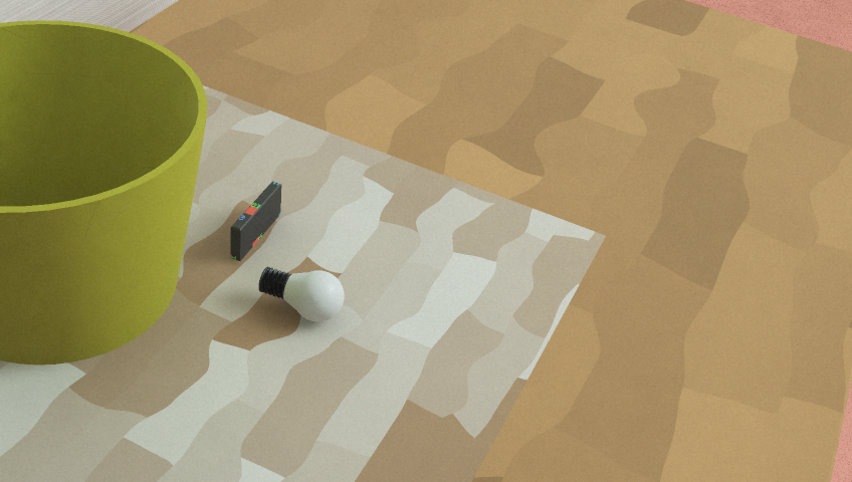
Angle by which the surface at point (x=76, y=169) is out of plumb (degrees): 10
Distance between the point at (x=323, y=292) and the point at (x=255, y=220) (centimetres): 9
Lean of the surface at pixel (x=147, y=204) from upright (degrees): 8
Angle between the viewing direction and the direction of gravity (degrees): 50
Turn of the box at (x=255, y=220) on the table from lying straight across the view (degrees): 68
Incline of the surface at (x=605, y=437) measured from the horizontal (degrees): 0
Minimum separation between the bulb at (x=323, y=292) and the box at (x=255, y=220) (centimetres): 3
